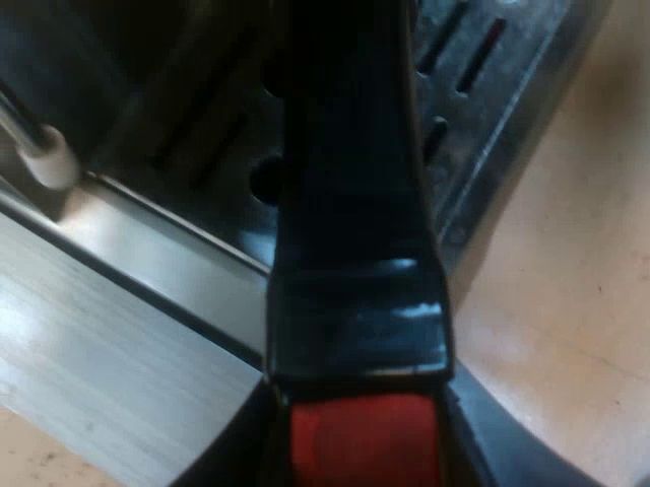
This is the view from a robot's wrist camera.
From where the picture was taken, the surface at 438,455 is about 0.087 metres away.
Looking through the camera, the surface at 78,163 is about 0.194 metres away.
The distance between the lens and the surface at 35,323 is 0.202 metres.
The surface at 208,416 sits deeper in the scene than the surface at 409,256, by 0.105 metres.
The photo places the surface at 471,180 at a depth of 0.214 metres.
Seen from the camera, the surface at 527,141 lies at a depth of 0.224 metres.
